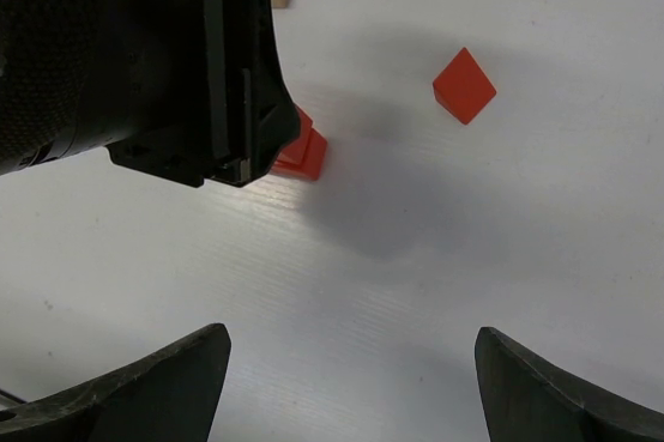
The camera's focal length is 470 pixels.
Prompt: please estimate depth for the red block at x=465, y=89
(Unit: cm)
Response: approximately 29.7 centimeters

Prompt: how much left or right till im lined up with the red block at x=465, y=89
(Unit: cm)
Response: right 6.6 centimeters

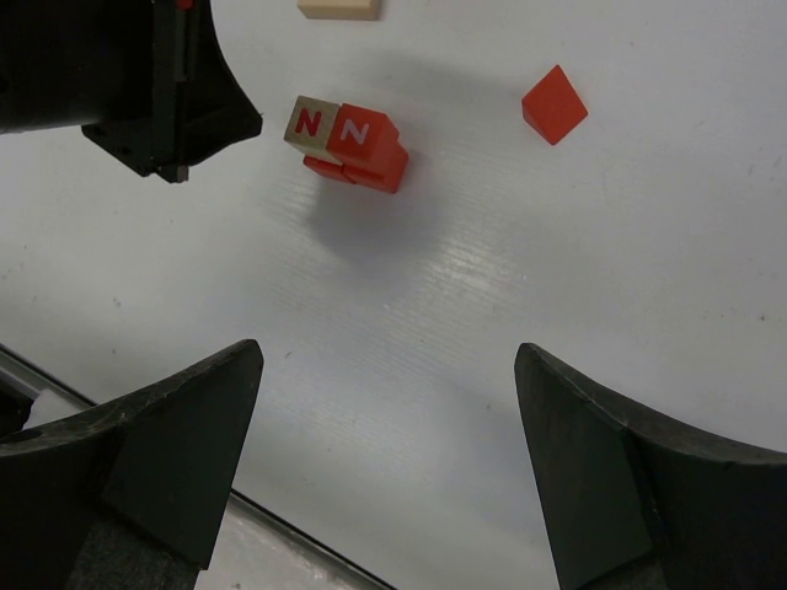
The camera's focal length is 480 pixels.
Prompt: please estimate depth for the red lettered cube at x=389, y=181
(Unit: cm)
Response: approximately 31.4 centimeters

Prompt: how much left or right till im lined up with the red block at x=553, y=110
(Unit: cm)
Response: right 9.6 centimeters

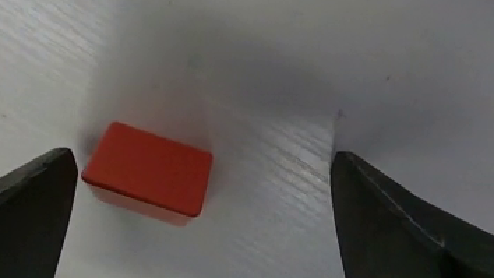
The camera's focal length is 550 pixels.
Prompt: please estimate depth for the red block at x=143, y=172
(Unit: cm)
Response: approximately 14.1 centimeters

Prompt: how much left or right till im lined up with the red block at x=143, y=172
(Unit: cm)
Response: left 1.4 centimeters

